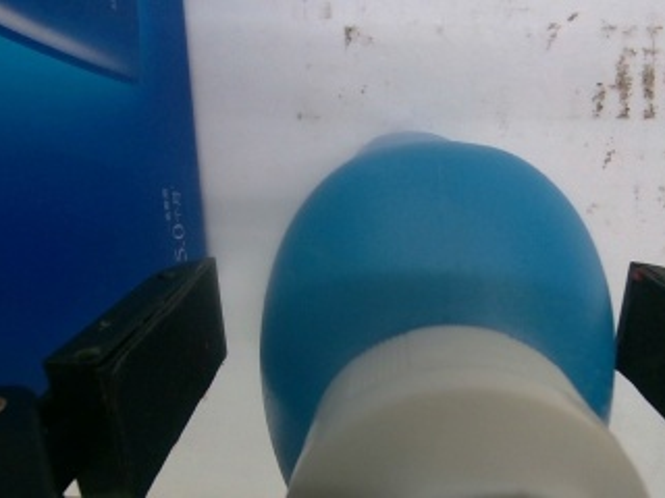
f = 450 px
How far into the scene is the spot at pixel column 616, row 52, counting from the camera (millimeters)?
184 mm
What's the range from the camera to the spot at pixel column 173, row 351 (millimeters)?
82 mm
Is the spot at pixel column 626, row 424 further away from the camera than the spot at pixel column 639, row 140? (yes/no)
yes
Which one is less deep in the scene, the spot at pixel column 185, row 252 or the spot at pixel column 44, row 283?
the spot at pixel column 44, row 283
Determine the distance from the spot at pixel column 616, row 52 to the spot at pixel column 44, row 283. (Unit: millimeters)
228 mm
